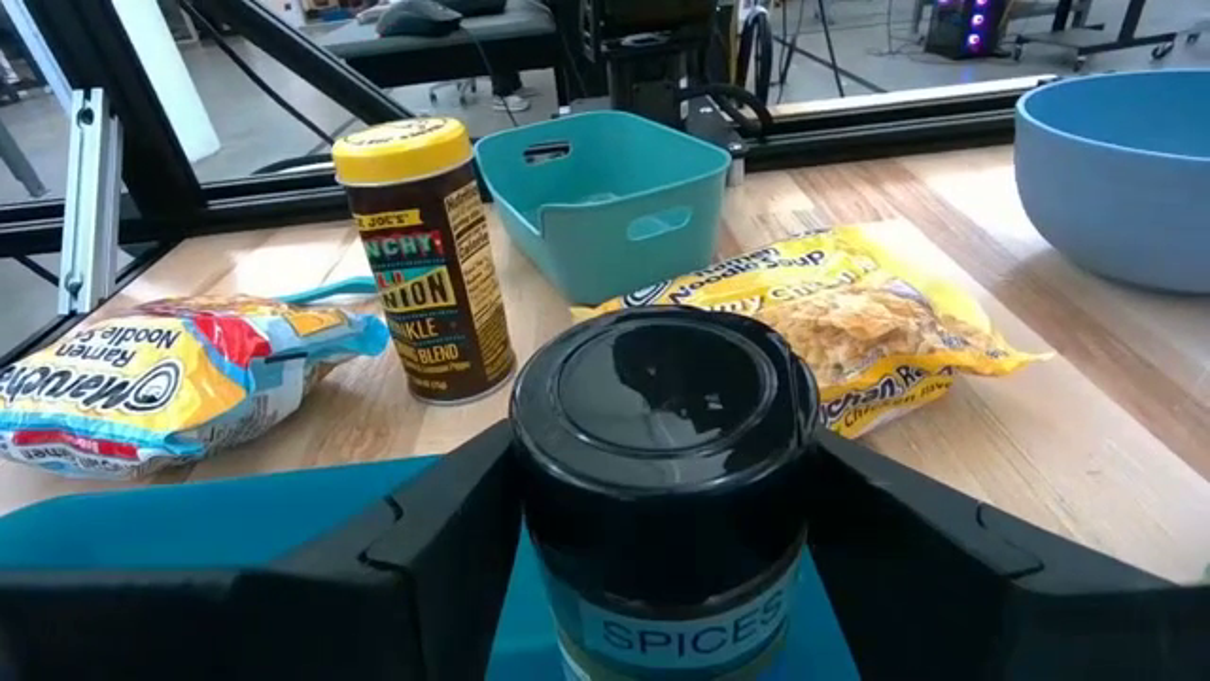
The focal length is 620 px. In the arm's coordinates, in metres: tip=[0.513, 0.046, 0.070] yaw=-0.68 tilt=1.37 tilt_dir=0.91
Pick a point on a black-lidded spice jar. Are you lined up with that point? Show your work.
Black-lidded spice jar: pixel (666, 481)
Where the gripper would land, going straight down: (663, 447)
Error right in the picture: about 0.000 m
Error up in the picture: about -0.027 m
Picture right, in the arm's axes = (cos(yaw), sin(yaw)) = (cos(-0.68), sin(-0.68)) = (0.778, -0.629)
Picture up, in the arm's axes = (-sin(yaw), cos(yaw)) = (0.629, 0.778)
Move = error right * picture right + error up * picture up = 0.000 * (0.778, -0.629) + (-0.027) * (0.629, 0.778) = (-0.017, -0.021) m
Target = tip + move = (0.513, 0.046) + (-0.017, -0.021) = (0.496, 0.025) m
Distance to move = sqrt((-0.017)^2 + (-0.021)^2) = 0.027 m
Lined up (within 0.02 m)? 0.027 >= 0.02, so no
